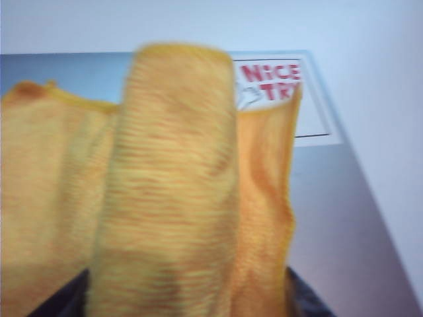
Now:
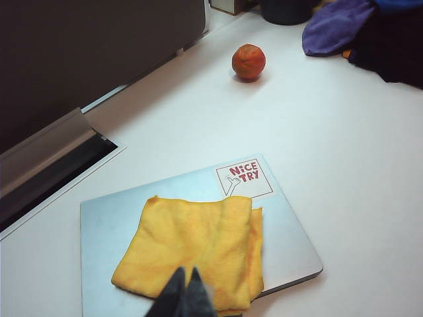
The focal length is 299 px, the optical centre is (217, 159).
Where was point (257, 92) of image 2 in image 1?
out of view
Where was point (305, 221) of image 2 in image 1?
[384, 212]
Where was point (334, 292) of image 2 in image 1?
out of view
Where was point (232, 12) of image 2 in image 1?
out of view
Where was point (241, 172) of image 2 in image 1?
[266, 79]
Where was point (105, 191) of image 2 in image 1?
out of view
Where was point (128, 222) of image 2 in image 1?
out of view
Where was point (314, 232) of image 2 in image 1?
[403, 241]
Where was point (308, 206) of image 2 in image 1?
[391, 180]
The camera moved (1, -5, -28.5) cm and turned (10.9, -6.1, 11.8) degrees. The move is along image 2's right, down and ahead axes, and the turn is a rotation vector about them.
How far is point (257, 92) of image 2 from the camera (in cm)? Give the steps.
Same point in image 1: out of view, so can't triangulate
Depth ≈ 69.6 cm
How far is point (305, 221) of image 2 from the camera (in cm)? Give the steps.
Same point in image 1: (384, 212)
Lens distortion: small
Without the rotation = (384, 212) rotated by (-10.9, 6.1, -11.8) degrees = (452, 235)
Disparity in x = 452 − 305 = 147 px
Pixels from centre = 452 − 217 = 235 px
Depth = (focal length × move right − pixels from centre × move ahead) ÷ disparity = (299 × 1 − 235 × (-28.5)) ÷ 147 = (299 − (-6697.5)) ÷ 147 = 6996.5 ÷ 147 = 47.6 cm
